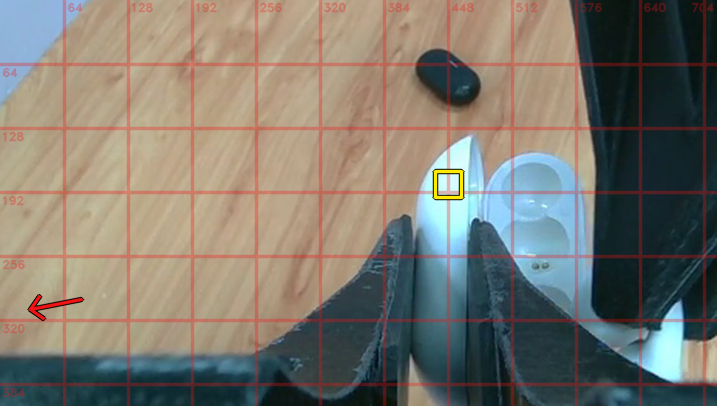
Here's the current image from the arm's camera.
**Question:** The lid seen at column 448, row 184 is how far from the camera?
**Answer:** approx. 14.7 cm

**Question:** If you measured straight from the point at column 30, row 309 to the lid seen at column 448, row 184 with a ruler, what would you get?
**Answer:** approx. 49.3 cm

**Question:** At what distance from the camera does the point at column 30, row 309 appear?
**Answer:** approx. 55.2 cm

